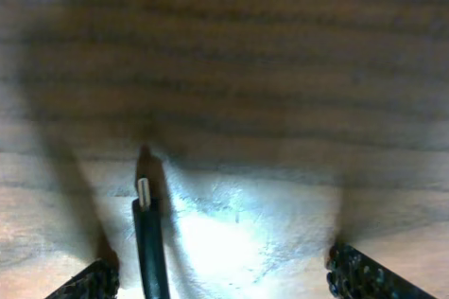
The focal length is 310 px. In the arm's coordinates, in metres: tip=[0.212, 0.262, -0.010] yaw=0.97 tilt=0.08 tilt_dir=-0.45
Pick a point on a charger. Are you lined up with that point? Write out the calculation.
Charger: pixel (150, 255)
Where the gripper would land: (209, 279)
Error right in the image ≈ -0.014 m
Error up in the image ≈ 0.021 m
Image right, in the arm's axes = (cos(yaw), sin(yaw)) = (cos(0.97), sin(0.97)) = (0.565, 0.825)
Image up, in the arm's axes = (-sin(yaw), cos(yaw)) = (-0.825, 0.565)
Move = error right · image right + error up · image up = -0.014 · (0.565, 0.825) + 0.021 · (-0.825, 0.565) = (-0.025, 0.000) m
Goal = tip + move = (0.212, 0.262) + (-0.025, 0.000) = (0.187, 0.262) m
Length of the move = √((-0.025)² + 0.000²) = 0.025 m
Lined up (within 0.02 m)? 0.025 ≥ 0.02, so no
